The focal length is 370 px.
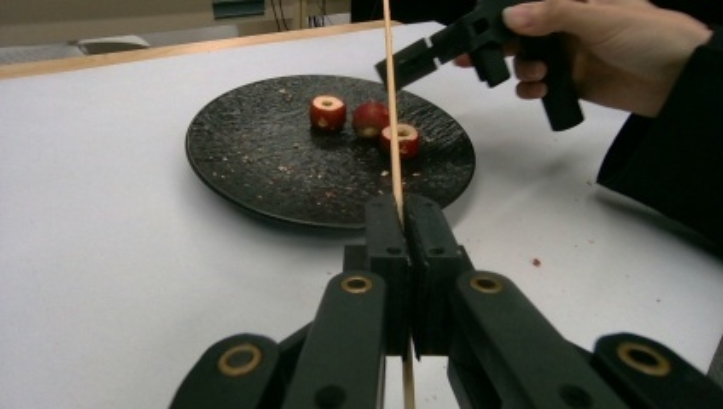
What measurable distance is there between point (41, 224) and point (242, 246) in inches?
4.54

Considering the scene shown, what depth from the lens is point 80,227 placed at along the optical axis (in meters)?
0.211

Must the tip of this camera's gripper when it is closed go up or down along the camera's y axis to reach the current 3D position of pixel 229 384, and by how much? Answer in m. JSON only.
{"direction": "down", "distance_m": 0.018}

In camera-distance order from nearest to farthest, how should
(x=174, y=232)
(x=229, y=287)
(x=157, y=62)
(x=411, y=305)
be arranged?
1. (x=411, y=305)
2. (x=229, y=287)
3. (x=174, y=232)
4. (x=157, y=62)

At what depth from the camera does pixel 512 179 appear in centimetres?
29.5

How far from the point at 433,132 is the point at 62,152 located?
0.276 meters

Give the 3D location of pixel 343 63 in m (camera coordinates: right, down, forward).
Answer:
(-0.022, -0.169, 0.442)

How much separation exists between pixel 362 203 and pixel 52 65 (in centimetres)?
38.4

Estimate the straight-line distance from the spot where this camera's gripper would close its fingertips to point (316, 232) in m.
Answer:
0.119

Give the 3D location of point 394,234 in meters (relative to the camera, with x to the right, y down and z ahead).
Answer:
(0.008, 0.007, 0.087)

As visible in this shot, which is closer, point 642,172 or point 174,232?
point 174,232

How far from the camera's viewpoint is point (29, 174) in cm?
23.9

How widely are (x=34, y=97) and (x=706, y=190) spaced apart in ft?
1.654

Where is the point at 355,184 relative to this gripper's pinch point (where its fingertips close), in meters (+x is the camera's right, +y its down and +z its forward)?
(-0.014, -0.021, 0.138)

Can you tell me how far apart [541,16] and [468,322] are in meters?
0.220

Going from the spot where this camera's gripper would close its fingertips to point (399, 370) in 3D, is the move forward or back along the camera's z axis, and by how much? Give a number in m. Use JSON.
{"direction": "forward", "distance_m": 0.054}

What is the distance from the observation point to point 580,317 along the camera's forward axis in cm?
19.9

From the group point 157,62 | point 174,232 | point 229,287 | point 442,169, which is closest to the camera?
point 229,287

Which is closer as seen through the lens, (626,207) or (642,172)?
(642,172)

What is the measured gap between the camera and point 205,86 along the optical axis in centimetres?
36.1

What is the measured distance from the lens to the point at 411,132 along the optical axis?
0.916 ft

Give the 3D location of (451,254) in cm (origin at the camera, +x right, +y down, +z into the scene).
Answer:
(1.8, 1.0, 7.7)

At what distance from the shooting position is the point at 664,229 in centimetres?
26.6

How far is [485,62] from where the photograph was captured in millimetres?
237

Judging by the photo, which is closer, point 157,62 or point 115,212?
point 115,212

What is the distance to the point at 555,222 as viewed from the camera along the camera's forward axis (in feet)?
0.851

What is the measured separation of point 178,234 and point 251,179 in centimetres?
5.4
